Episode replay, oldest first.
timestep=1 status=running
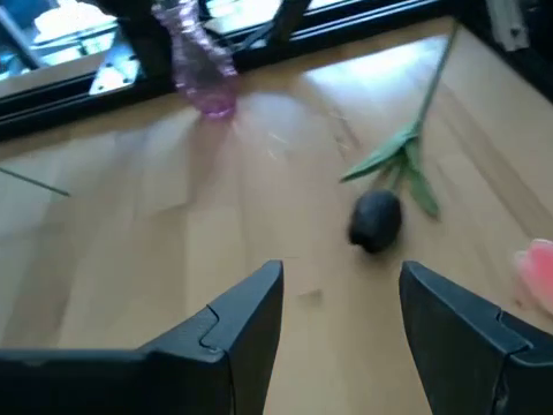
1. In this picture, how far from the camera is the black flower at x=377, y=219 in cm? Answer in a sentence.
The black flower at x=377, y=219 sits 23.6cm from the camera.
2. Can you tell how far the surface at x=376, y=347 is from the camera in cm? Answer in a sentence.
The distance from the camera to the surface at x=376, y=347 is 21.6cm.
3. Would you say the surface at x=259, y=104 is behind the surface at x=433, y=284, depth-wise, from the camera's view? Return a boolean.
True
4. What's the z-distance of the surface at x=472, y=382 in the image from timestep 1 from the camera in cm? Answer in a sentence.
From the lens, the surface at x=472, y=382 in the image from timestep 1 is about 6.3cm away.
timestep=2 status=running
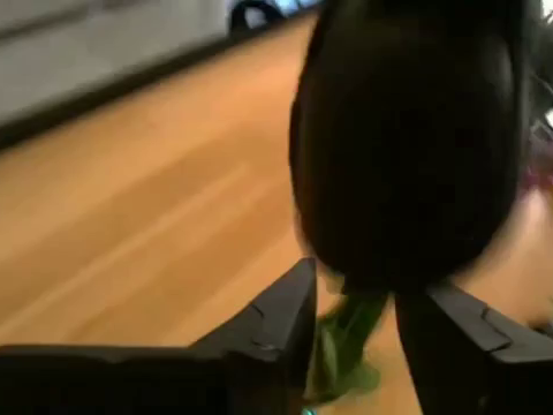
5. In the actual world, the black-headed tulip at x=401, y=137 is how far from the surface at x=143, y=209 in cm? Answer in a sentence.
The estimated distance from the surface at x=143, y=209 to the black-headed tulip at x=401, y=137 is 35.5cm.
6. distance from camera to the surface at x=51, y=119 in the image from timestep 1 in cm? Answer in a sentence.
The surface at x=51, y=119 in the image from timestep 1 lies at roughly 46.8cm from the camera.
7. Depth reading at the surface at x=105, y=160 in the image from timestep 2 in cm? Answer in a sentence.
Relative to the camera, the surface at x=105, y=160 in the image from timestep 2 sits at a depth of 40.5cm.
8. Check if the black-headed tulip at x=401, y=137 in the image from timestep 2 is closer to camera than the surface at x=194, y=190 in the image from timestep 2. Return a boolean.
True
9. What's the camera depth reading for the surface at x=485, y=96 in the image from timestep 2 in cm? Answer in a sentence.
The distance from the camera to the surface at x=485, y=96 in the image from timestep 2 is 6.4cm.
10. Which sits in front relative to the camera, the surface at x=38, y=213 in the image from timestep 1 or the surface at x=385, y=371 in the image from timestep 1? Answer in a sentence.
When the surface at x=38, y=213 in the image from timestep 1 and the surface at x=385, y=371 in the image from timestep 1 are compared by distance to the camera, the closer is the surface at x=385, y=371 in the image from timestep 1.
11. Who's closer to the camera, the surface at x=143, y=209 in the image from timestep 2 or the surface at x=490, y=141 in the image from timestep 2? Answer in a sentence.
Of the surface at x=143, y=209 in the image from timestep 2 and the surface at x=490, y=141 in the image from timestep 2, nearest the camera position is the surface at x=490, y=141 in the image from timestep 2.
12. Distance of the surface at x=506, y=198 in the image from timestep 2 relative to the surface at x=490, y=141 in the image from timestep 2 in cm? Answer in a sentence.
As the crow flies, the surface at x=490, y=141 in the image from timestep 2 to the surface at x=506, y=198 in the image from timestep 2 is 1.2cm.
